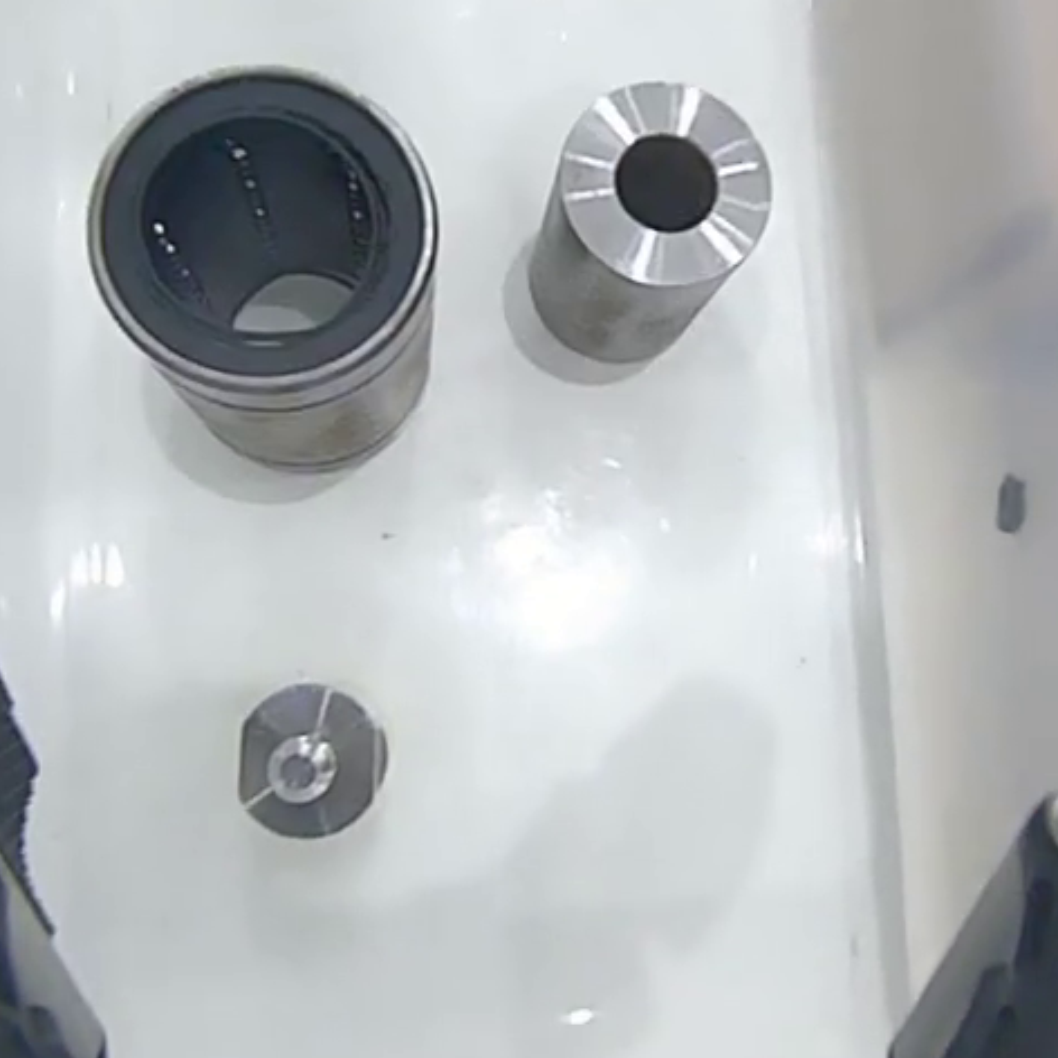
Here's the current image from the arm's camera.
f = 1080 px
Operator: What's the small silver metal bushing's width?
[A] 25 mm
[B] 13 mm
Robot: [A] 25 mm
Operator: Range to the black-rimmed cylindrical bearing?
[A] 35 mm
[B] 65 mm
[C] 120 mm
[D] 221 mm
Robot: [D] 221 mm
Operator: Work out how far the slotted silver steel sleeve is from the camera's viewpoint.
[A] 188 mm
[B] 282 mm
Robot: [A] 188 mm
